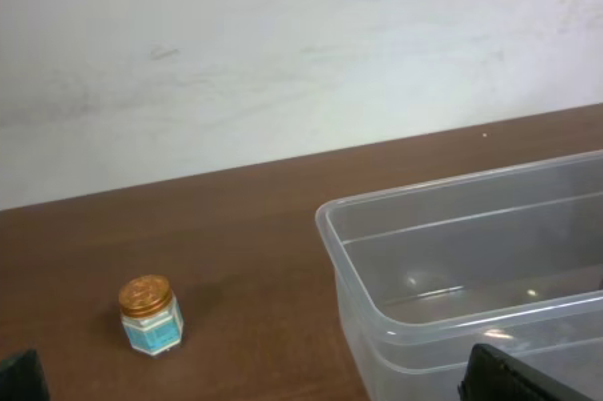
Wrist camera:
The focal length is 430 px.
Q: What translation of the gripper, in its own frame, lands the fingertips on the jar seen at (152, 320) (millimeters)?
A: Go 77 millimeters left, 134 millimeters down and 179 millimeters forward.
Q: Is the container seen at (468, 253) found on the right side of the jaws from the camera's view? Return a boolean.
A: True
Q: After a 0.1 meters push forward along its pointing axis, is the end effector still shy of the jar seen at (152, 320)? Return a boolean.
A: True
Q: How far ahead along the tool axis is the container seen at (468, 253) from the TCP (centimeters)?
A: 21.7 centimeters in the pointing direction.
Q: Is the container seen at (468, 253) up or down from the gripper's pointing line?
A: It's down.
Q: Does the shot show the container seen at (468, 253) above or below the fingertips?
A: The container seen at (468, 253) appears above the fingertips in the shot.
